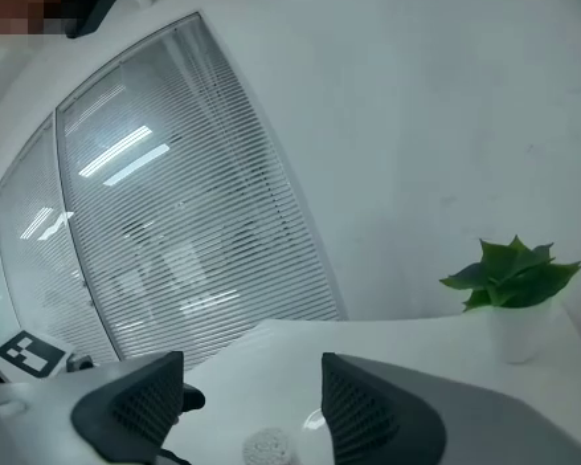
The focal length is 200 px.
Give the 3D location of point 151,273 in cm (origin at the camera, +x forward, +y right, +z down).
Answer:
(71.6, -59.3, 17.1)

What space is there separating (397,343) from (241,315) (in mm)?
581

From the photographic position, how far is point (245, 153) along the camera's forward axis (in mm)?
769

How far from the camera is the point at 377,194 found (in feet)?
2.486

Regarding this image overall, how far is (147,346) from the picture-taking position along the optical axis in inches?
27.35

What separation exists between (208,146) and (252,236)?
1.375 ft

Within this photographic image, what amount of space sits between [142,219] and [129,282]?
1.000ft

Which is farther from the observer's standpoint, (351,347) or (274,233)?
(274,233)

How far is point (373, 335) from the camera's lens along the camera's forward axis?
41.2 cm

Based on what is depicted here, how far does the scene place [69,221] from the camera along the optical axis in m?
0.658

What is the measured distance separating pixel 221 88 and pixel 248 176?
0.449 m

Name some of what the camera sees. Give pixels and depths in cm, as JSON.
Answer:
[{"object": "small round lid", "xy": [318, 420], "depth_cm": 23.6}]

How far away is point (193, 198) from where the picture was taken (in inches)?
29.32

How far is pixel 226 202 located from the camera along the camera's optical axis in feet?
2.483

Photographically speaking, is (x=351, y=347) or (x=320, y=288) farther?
(x=320, y=288)

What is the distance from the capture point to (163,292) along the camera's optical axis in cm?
71.8

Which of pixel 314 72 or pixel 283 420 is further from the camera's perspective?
pixel 314 72

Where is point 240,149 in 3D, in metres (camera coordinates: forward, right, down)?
(0.767, -0.192, -0.340)
